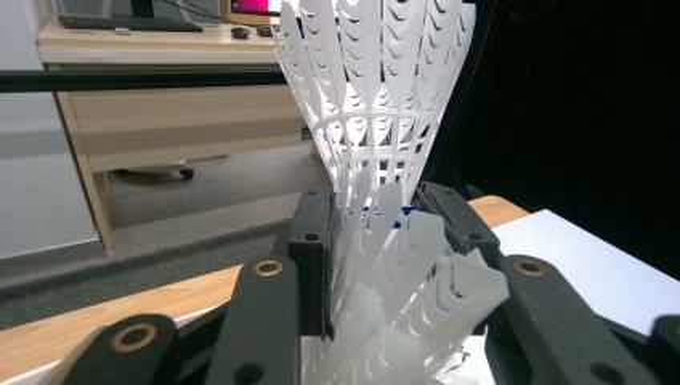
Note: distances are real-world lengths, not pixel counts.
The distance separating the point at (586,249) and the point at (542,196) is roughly 87.8 centimetres.
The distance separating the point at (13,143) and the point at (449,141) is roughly 146.7 centimetres.
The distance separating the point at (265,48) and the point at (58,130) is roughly 68.6 centimetres.
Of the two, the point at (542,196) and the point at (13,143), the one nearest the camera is the point at (13,143).
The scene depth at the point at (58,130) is 101.3 centimetres.
